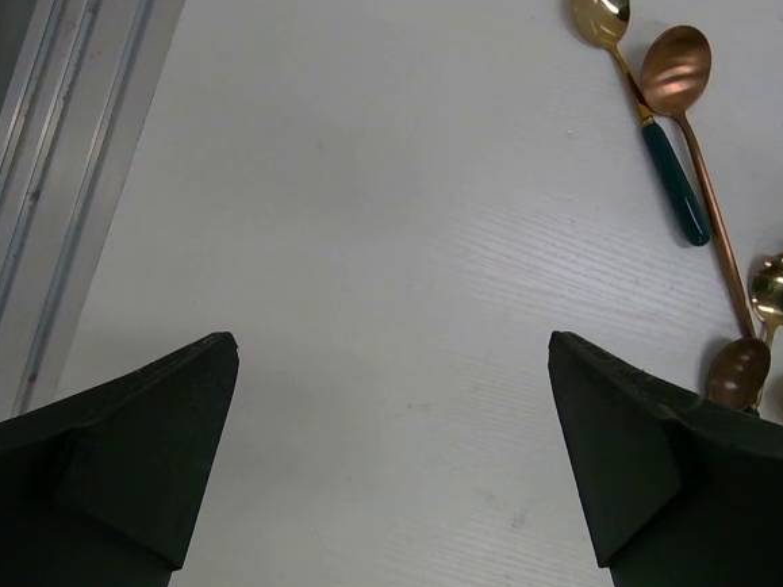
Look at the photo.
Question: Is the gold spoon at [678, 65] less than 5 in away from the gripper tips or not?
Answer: no

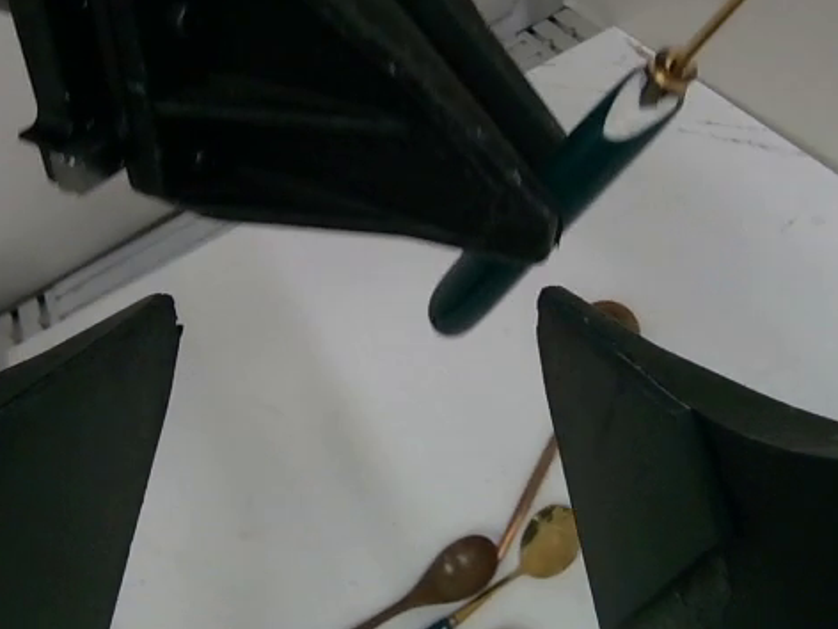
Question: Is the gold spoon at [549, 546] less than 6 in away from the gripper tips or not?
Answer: no

